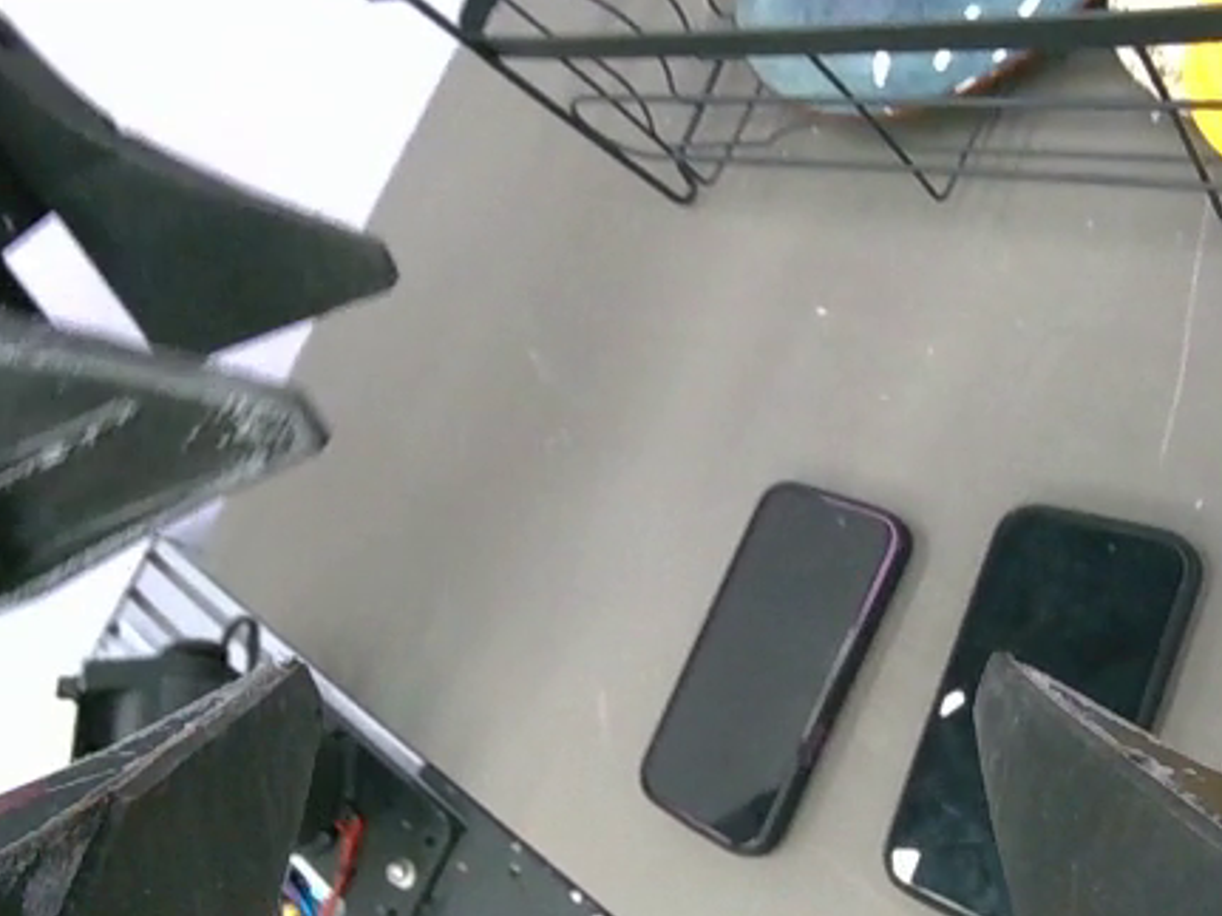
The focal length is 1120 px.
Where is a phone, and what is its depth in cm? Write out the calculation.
Pixel: (817, 565)
Edge pixels: (698, 828), (847, 500)
Size in the image = √((847 - 698)² + (828 - 500)²) = 360 px
Actual size ≈ 14.9 cm
Distance = focal length × actual size / size in the image = 1120 × 14.9 / 360 = 46.4 cm
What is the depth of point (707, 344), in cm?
55.3
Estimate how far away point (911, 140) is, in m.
0.515
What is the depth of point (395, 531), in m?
0.651
